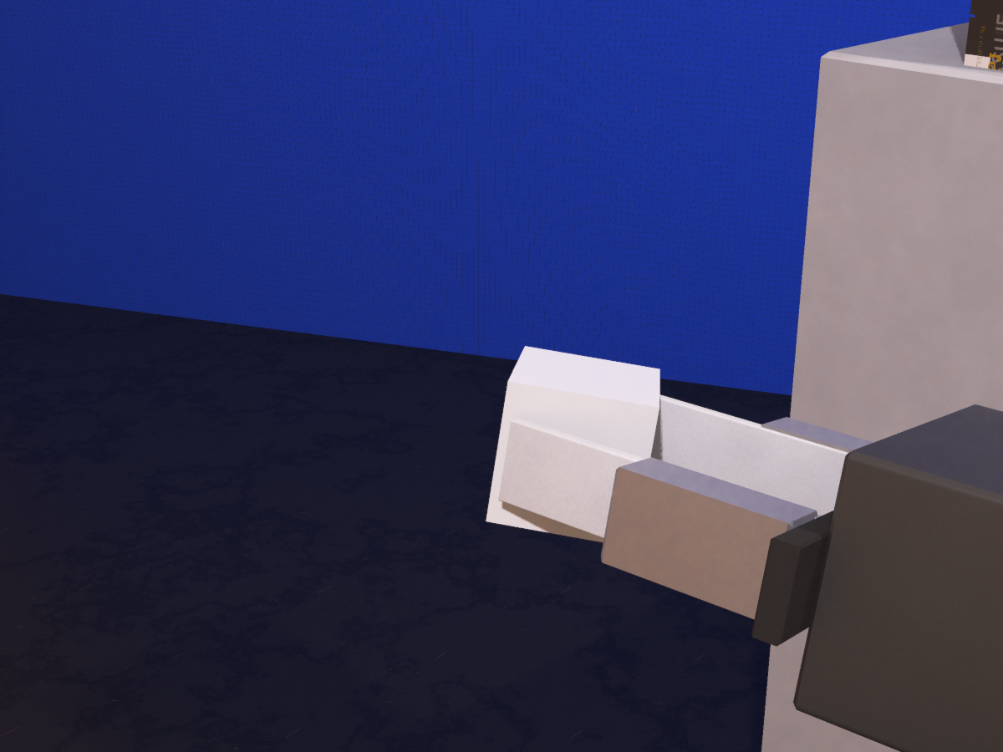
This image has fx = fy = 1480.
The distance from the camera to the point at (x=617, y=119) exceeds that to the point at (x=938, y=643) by 2.63 m.
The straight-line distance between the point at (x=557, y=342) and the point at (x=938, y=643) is 2.85 m.
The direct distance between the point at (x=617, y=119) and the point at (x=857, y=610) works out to 2.69 m.
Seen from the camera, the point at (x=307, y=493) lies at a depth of 2.57 m.
